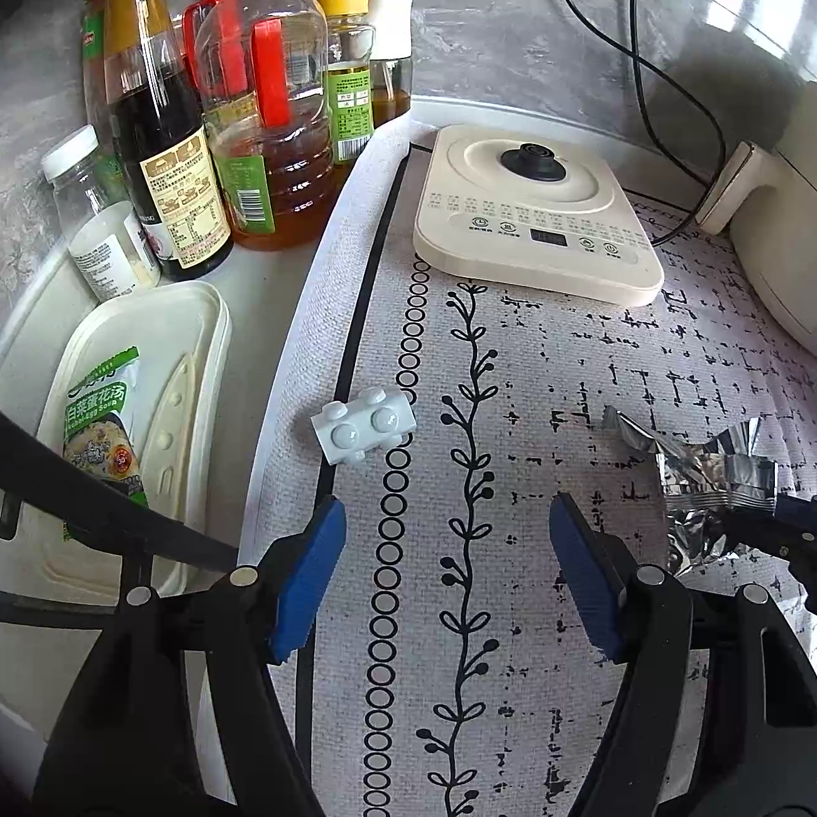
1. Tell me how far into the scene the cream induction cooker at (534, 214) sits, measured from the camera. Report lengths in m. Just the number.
0.240
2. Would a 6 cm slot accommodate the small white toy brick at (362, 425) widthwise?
yep
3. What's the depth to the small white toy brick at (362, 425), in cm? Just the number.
15.8
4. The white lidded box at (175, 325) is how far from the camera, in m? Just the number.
0.180
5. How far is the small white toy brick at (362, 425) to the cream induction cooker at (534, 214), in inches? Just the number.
7.4
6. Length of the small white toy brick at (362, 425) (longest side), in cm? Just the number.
4.1
